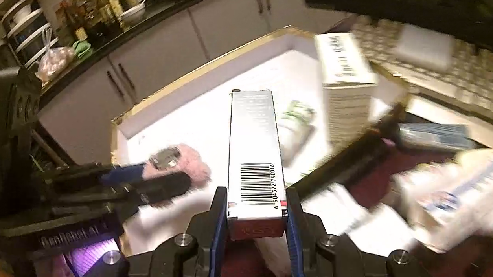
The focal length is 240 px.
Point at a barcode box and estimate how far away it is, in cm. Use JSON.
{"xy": [258, 204], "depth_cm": 9.9}
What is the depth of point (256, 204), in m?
0.10
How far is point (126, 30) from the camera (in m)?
0.78
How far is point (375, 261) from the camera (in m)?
0.07
